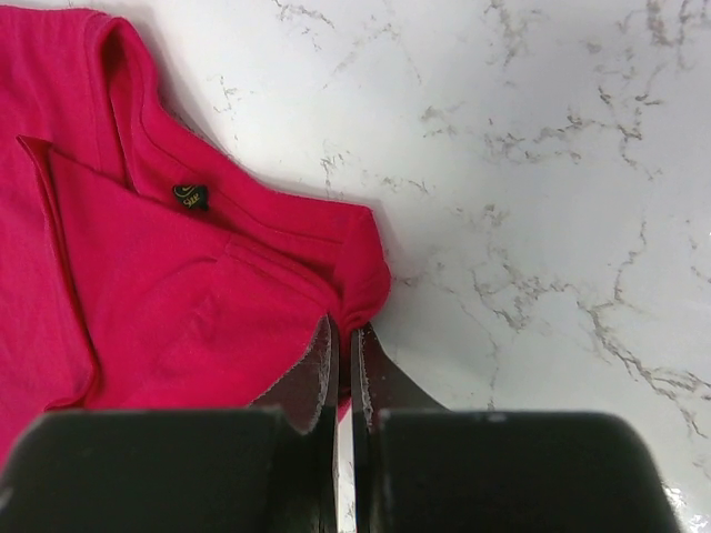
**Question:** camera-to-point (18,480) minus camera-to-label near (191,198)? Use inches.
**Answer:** -5.7 inches

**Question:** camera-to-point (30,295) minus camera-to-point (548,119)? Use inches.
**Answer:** 6.8 inches

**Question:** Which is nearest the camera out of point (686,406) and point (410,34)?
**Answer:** point (686,406)

